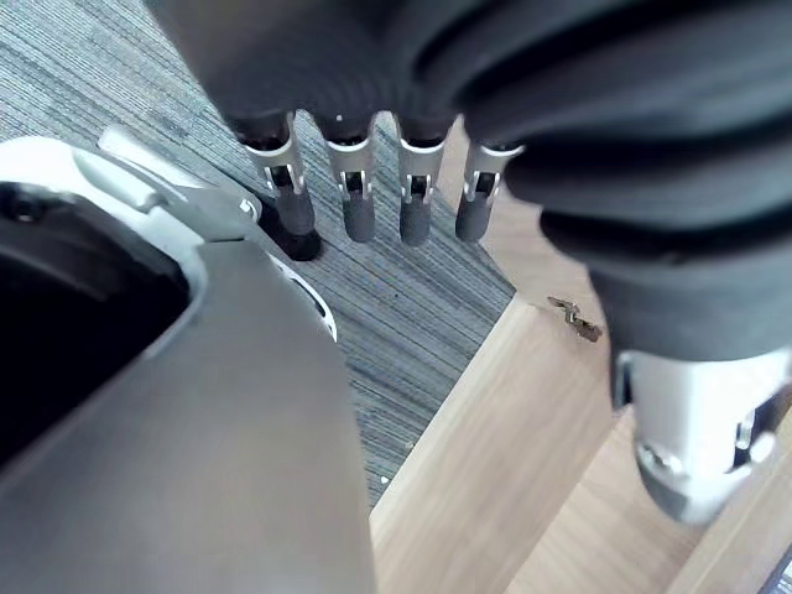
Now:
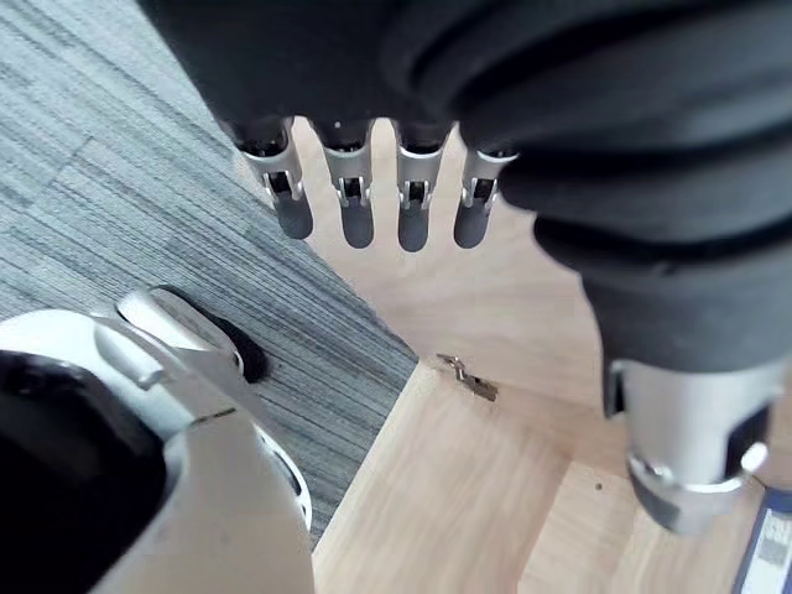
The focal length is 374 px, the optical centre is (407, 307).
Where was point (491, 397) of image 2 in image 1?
[594, 339]
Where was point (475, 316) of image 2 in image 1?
hidden
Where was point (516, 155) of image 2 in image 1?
on the gripper
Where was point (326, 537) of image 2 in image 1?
[426, 436]
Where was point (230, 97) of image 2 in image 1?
on the gripper
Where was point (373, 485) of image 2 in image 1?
[469, 401]
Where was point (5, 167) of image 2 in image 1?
[163, 96]
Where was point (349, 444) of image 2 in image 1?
[448, 366]
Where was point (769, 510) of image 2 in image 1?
out of view
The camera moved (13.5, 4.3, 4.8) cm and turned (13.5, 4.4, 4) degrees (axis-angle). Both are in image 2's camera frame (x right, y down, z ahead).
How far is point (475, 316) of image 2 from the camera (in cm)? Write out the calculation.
Same point in image 1: hidden, so can't triangulate
Estimated depth ≈ 36.1 cm
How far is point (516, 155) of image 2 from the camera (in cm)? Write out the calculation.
Same point in image 1: it moves with the camera, so can't triangulate
Estimated depth ≈ 6.0 cm
